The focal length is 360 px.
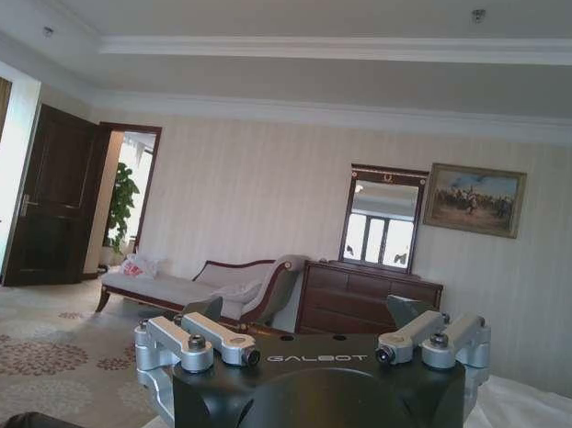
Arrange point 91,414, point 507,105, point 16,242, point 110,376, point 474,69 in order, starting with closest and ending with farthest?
point 91,414
point 110,376
point 474,69
point 507,105
point 16,242

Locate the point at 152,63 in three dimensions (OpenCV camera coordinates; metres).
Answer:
(-1.290, -1.450, 3.500)

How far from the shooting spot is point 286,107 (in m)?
3.91

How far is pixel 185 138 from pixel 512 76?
3.24 m

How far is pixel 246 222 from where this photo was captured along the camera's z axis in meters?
3.90

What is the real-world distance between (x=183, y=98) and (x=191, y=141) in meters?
0.54

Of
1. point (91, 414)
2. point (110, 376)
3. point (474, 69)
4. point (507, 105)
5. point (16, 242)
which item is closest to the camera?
point (91, 414)

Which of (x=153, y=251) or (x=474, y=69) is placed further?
(x=153, y=251)

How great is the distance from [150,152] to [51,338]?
2557mm

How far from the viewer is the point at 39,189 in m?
3.90

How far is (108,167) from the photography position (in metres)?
4.69

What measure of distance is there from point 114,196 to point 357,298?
12.110ft

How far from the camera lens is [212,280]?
3.80 metres

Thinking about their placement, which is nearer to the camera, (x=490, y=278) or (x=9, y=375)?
(x=9, y=375)

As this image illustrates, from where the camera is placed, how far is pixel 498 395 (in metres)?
1.25

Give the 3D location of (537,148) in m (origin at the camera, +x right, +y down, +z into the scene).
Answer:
(2.269, -0.594, 3.251)

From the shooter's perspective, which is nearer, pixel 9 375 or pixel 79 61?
pixel 9 375

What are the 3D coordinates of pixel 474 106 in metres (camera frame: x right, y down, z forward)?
(1.688, -0.966, 3.232)

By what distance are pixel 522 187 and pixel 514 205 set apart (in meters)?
0.17

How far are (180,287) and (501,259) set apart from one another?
116.12 inches

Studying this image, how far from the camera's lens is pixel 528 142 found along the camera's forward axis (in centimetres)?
327.4

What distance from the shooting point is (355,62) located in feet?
9.31

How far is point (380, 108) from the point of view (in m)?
3.62
